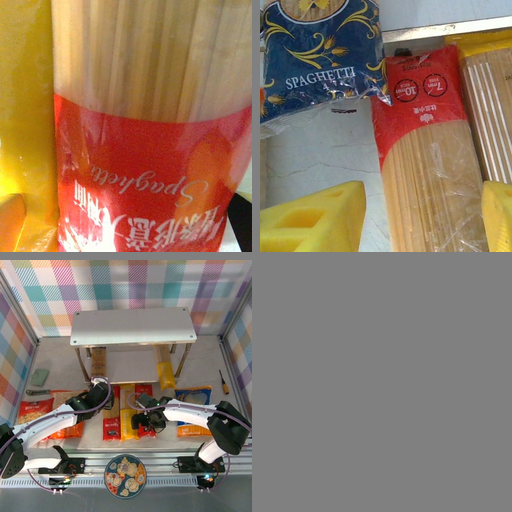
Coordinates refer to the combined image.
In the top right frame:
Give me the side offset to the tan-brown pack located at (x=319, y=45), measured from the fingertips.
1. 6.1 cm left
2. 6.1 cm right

1

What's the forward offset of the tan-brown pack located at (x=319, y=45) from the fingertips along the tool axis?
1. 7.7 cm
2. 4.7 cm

1

